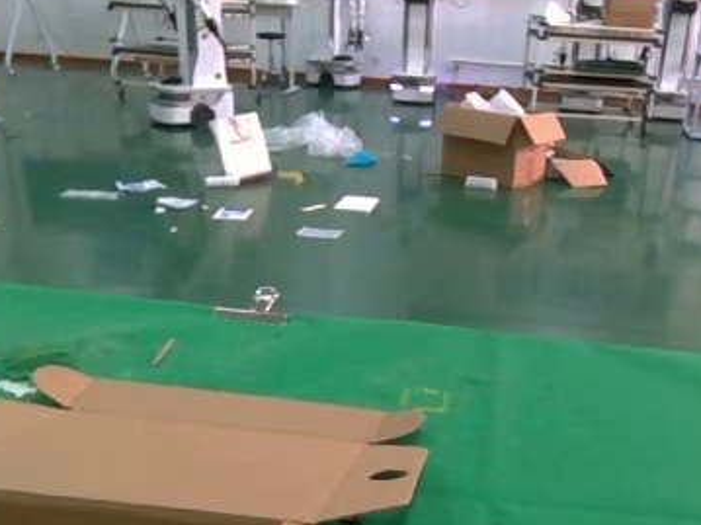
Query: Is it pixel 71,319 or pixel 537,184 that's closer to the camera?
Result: pixel 71,319
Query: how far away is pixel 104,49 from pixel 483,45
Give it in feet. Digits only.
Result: 9.4
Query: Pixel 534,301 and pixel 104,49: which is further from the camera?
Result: pixel 104,49
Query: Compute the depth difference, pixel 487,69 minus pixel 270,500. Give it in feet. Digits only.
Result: 17.4
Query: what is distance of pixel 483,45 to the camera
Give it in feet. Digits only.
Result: 18.7
